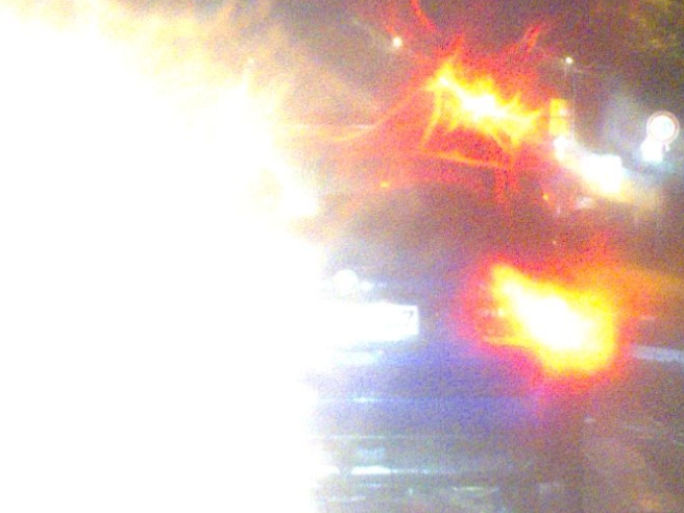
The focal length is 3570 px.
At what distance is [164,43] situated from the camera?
40.5 ft

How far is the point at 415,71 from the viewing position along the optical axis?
1239cm

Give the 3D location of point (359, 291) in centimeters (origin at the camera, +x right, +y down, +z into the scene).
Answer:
(6, 12, 1231)

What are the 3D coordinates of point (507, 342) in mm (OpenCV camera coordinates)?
(574, 294, 12371)

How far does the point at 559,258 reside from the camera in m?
12.4

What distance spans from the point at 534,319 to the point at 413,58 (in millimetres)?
992

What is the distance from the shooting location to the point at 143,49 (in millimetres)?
12318

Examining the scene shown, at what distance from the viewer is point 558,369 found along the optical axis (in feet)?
40.5

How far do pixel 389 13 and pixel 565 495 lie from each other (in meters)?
1.77

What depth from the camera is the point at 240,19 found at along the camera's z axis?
12.3 m

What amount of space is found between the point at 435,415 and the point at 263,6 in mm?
1515

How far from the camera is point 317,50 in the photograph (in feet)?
40.5

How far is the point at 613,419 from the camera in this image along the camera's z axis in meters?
12.4

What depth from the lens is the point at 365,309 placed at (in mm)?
12356

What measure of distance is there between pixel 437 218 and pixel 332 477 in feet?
3.14

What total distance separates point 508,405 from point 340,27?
1423 millimetres

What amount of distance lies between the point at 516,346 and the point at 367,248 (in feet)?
2.02

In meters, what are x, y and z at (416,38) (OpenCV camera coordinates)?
(0.26, -0.75, 12.32)
